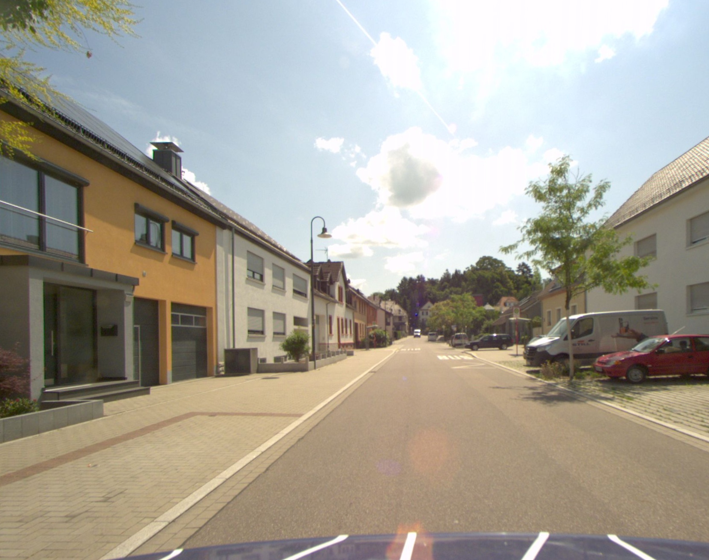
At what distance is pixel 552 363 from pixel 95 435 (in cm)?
1347

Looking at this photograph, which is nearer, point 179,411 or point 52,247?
point 179,411

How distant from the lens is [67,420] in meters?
7.15

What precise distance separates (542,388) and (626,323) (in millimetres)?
5121

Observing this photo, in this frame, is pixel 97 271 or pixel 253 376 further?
pixel 253 376

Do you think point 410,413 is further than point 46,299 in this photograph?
No

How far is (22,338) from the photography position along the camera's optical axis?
28.4 feet

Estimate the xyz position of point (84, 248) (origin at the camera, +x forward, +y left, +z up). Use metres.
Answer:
(11.63, 6.89, 0.70)

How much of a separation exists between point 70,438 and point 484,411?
7523 mm

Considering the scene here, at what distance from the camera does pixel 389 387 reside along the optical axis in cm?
1230

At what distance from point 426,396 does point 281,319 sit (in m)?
15.9

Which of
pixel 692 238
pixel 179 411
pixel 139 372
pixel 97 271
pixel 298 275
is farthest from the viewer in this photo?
pixel 298 275

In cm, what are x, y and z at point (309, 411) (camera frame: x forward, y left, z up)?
(881, 97, -300)

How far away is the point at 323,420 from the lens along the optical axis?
7.86 metres

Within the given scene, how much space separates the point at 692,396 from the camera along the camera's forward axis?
8442mm

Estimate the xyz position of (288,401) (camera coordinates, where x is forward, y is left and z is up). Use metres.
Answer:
(10.14, 1.64, -3.16)

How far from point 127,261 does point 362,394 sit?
812cm

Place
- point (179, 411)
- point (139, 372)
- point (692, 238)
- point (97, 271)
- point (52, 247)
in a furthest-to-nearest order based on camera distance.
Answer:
point (692, 238) > point (139, 372) > point (97, 271) > point (52, 247) > point (179, 411)

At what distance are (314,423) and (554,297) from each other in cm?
2899

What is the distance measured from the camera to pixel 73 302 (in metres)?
11.4

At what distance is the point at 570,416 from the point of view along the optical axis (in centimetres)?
701

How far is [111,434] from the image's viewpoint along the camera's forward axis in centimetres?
703

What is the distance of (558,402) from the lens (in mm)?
8653
